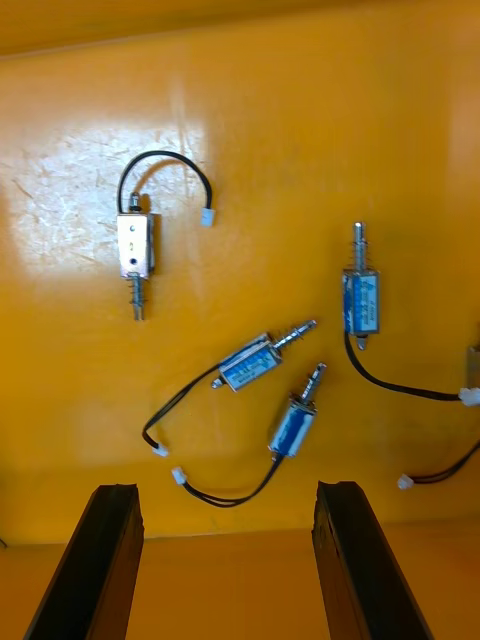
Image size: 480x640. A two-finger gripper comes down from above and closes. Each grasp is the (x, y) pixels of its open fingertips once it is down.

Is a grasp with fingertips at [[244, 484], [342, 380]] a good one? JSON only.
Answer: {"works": true}

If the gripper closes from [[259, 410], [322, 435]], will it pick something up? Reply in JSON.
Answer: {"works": true}

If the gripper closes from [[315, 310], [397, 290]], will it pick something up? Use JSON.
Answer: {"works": true}

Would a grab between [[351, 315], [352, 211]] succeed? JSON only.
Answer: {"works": false, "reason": "finger_hits_object"}

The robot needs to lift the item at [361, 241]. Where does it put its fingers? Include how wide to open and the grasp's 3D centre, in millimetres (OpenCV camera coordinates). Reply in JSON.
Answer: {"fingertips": [[316, 317], [398, 297]], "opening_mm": 41, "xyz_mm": [63, -1, 195]}

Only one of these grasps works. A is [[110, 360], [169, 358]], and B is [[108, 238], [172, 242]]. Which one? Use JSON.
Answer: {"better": "B", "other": "misses"}

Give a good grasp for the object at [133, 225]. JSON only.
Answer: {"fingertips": [[105, 258], [177, 260]]}

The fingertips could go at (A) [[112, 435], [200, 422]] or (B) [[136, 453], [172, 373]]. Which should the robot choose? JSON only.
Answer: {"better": "A", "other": "slips"}

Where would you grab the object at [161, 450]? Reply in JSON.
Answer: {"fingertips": [[120, 428], [188, 430]]}

